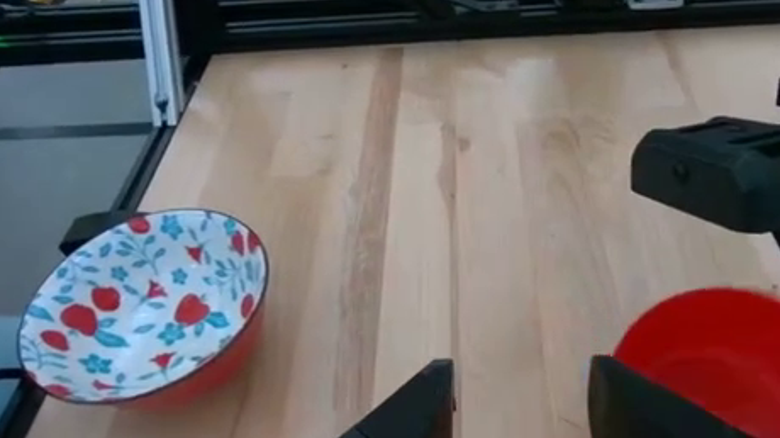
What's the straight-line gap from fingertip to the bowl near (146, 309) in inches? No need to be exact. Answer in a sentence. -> Measured at the fingertips, my distance to the bowl near (146, 309) is 11 inches.
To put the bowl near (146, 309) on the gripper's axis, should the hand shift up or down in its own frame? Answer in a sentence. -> In the tool frame, pointing straight at the bowl near (146, 309) requires the gripper to move down.
